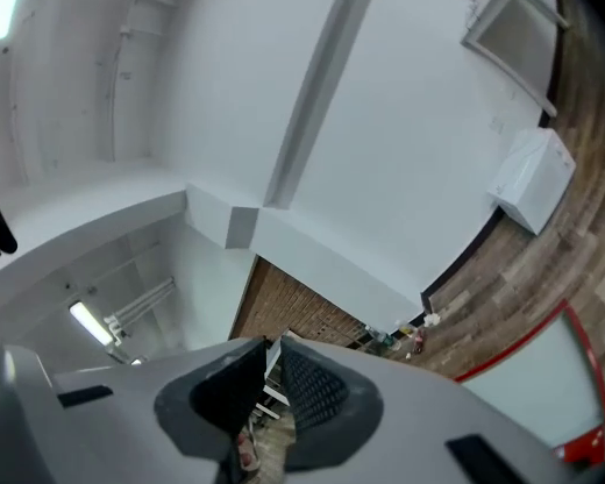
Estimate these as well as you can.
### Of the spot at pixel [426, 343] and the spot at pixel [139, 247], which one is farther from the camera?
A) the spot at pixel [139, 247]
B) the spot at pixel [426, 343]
A) the spot at pixel [139, 247]

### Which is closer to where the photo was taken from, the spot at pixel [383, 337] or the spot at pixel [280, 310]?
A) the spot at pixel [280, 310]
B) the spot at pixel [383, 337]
B) the spot at pixel [383, 337]

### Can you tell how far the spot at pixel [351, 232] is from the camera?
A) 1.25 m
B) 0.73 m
A) 1.25 m

